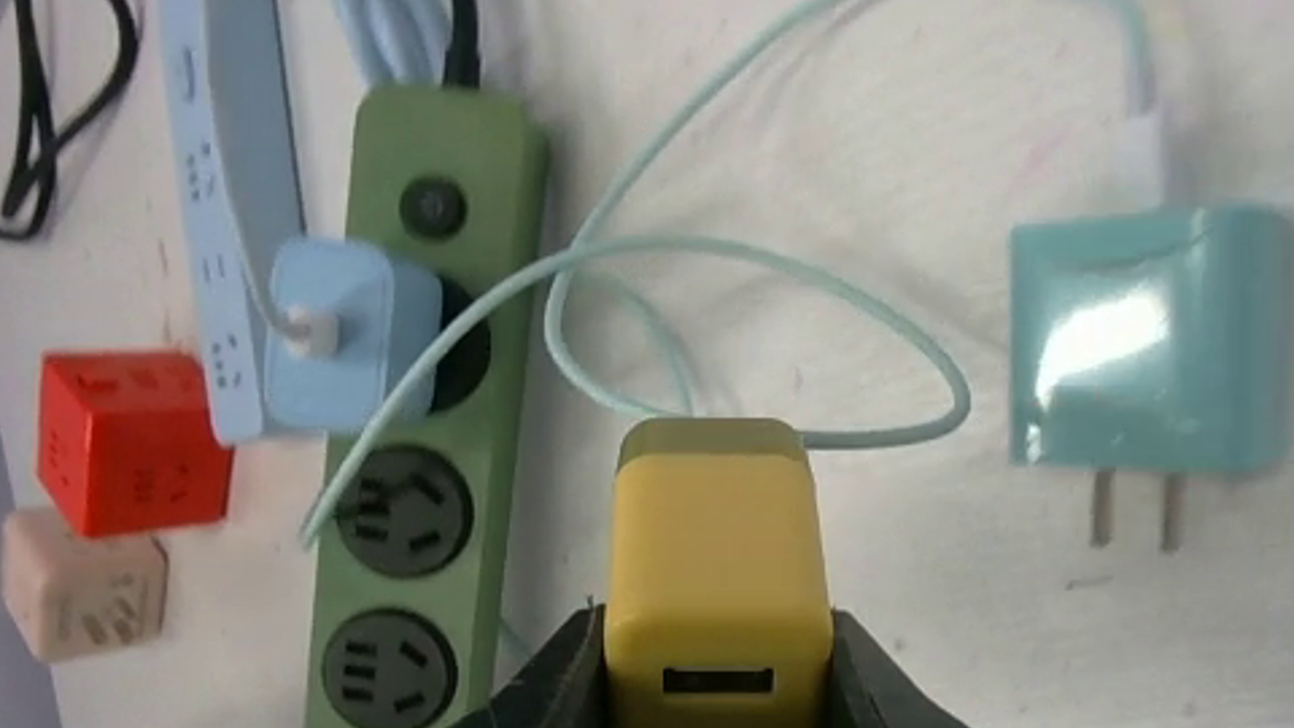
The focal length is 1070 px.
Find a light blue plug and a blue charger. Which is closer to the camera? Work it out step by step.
Light blue plug: pixel (386, 303), depth ≈ 24.2 cm
Blue charger: pixel (1152, 319), depth ≈ 16.8 cm
Depths: 16.8 < 24.2
Closer: blue charger
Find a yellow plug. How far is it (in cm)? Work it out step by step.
Pixel: (715, 613)
Endpoints: (607, 630), (831, 630)
Apparent size = 831 − 607 = 224 px
Actual size ≈ 2.5 cm
Depth = focal length × actual size ÷ apparent size = 1070 × 2.5 ÷ 224 = 11.9 cm
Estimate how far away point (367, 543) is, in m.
0.28
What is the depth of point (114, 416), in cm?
41.2
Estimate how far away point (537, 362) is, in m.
0.31
